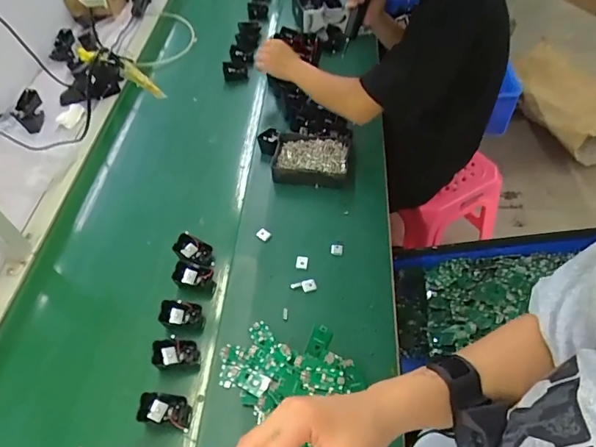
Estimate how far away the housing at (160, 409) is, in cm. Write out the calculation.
Opposite edges: (139, 404), (191, 415)
Physical size ≈ 8.1 cm
Apparent size = √((191 - 139)² + (415 - 404)²) = 53 px
Focal length ≈ 460 px
Distance = focal length × physical size / apparent size = 460 × 8.1 / 53 = 70.3 cm
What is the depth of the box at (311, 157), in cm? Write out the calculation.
Opposite edges: (272, 156), (349, 164)
Physical size ≈ 16.7 cm
Apparent size = √((349 - 272)² + (164 - 156)²) = 77 px
Distance = focal length × physical size / apparent size = 460 × 16.7 / 77 = 99.8 cm
